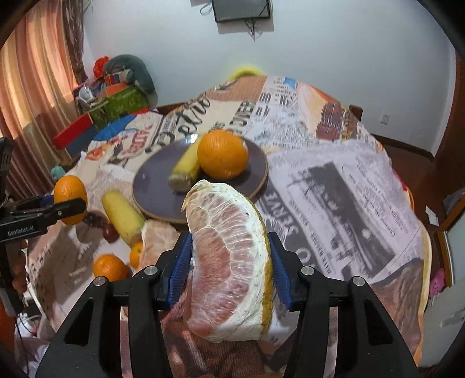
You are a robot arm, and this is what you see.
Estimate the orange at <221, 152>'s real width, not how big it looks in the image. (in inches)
2.6 in

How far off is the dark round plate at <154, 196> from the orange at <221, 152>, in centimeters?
10.7 cm

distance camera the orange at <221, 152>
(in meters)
0.207 m

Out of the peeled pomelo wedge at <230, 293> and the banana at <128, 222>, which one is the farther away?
the banana

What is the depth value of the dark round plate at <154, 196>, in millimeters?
229 mm

